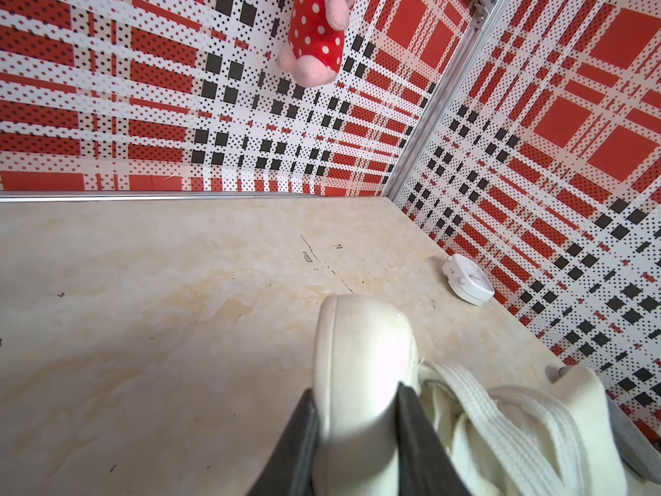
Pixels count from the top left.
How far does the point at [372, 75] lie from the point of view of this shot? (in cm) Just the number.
53.5
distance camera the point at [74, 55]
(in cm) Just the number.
31.7
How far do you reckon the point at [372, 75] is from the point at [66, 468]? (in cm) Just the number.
61.5
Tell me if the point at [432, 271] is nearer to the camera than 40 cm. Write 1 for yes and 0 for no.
0
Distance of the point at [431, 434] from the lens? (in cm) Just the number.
7.0
